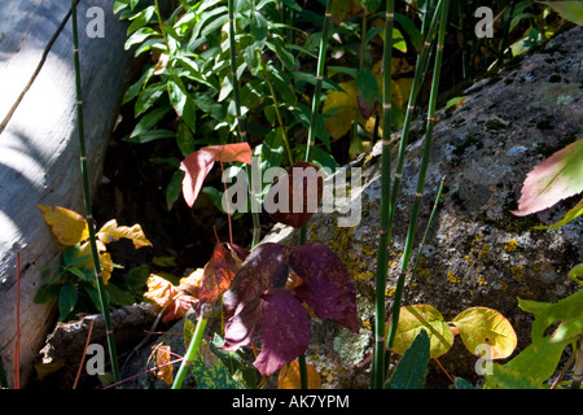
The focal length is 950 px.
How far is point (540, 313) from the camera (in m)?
0.875
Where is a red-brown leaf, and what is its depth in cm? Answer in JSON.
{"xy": [231, 152], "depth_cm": 91.2}
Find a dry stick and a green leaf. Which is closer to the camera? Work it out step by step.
Dry stick: at (18, 328), depth ≈ 90.0 cm
Green leaf: at (486, 331), depth ≈ 99.1 cm
Comparison: 90.0 < 99.1
Closer to the camera: dry stick
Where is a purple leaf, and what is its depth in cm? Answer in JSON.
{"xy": [325, 284], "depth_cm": 86.2}
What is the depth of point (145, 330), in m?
1.439
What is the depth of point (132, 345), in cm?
147.1
